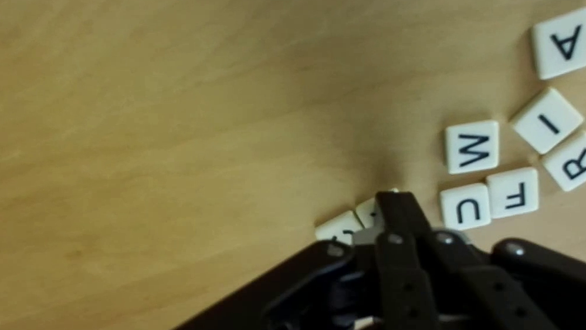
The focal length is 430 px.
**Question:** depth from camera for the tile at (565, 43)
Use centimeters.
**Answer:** 13.5 cm

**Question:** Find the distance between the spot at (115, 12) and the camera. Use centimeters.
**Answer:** 14.5 cm

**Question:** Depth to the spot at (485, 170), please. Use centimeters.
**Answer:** 16.2 cm

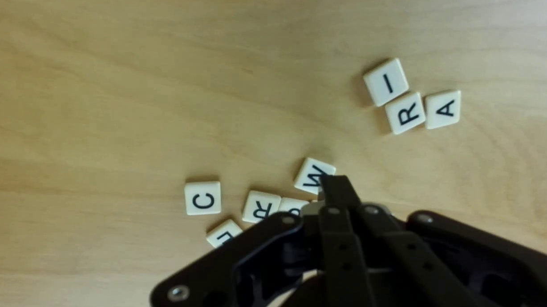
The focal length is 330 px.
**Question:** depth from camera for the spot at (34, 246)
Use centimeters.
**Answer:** 17.7 cm

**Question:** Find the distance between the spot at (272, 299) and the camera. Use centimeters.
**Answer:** 11.3 cm

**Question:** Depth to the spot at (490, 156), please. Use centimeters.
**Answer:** 19.9 cm

